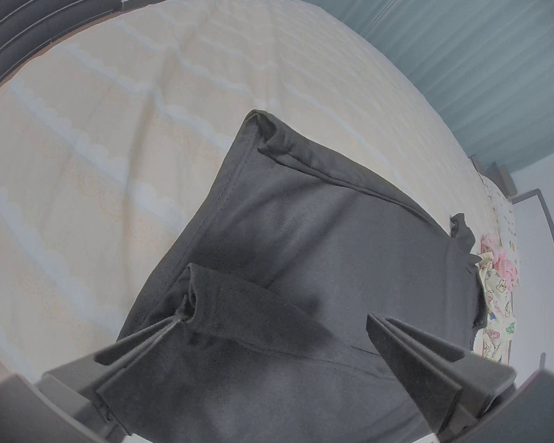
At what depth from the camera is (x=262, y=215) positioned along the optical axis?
13.4cm

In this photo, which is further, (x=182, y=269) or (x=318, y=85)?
(x=318, y=85)

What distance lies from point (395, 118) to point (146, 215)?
48.2 centimetres

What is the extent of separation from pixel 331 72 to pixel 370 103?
9.6cm

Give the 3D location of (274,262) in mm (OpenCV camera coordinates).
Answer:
(-1, 28, 128)

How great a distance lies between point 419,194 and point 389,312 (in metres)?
0.223

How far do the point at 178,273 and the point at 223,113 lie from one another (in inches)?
5.76

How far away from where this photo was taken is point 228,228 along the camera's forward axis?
122mm

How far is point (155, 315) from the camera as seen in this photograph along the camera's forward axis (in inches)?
3.49

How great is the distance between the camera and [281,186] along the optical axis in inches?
5.82

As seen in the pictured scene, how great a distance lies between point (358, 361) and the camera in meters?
0.135

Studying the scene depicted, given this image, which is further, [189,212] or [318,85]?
[318,85]

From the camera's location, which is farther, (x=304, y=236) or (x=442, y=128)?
(x=442, y=128)

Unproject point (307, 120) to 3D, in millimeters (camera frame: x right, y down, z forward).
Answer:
(36, -120, 207)

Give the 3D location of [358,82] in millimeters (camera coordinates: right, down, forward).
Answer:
(174, -301, 335)

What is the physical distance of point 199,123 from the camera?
0.149 metres

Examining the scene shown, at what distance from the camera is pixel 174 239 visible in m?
0.113

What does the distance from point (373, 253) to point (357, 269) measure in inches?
1.25

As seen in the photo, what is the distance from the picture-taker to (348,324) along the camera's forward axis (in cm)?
14.2

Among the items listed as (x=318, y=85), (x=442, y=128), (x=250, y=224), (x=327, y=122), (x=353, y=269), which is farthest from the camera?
(x=442, y=128)

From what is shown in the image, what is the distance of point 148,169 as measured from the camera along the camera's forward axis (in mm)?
119

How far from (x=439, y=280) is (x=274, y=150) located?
12.23 inches

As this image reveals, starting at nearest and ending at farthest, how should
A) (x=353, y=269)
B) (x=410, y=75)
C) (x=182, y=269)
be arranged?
(x=182, y=269) < (x=353, y=269) < (x=410, y=75)
